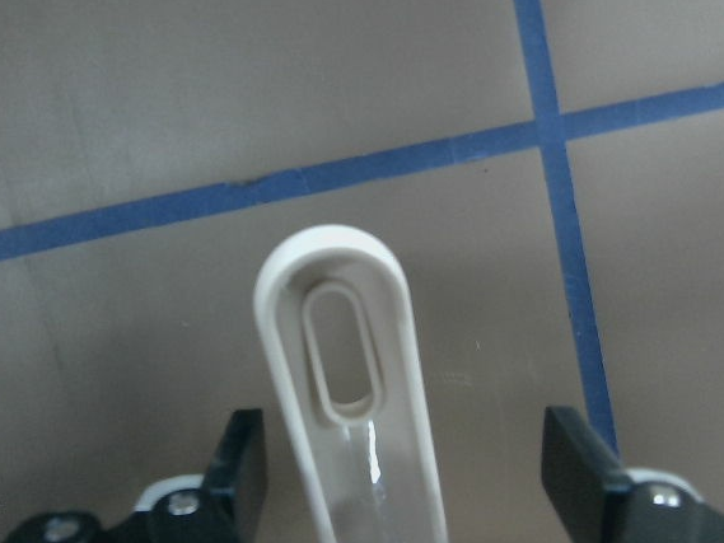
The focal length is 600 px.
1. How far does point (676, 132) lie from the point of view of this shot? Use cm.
Somewhere near 22.2 centimeters.
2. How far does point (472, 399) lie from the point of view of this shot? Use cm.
Somewhere near 22.2 centimeters.
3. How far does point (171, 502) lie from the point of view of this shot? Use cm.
Somewhere near 10.1 centimeters.
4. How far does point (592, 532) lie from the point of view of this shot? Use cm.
Somewhere near 11.5 centimeters.
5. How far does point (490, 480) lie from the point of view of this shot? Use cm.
Somewhere near 22.5 centimeters.
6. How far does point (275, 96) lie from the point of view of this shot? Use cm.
Somewhere near 20.7 centimeters.
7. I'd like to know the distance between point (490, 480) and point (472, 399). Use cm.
I'd say 3.2 centimeters.
